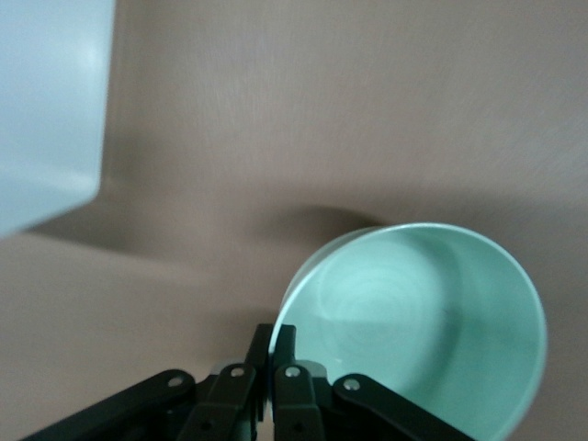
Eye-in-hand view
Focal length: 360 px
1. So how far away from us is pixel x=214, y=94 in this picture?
6.7 in.
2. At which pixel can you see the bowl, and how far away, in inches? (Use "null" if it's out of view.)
x=431, y=322, 7.4 in
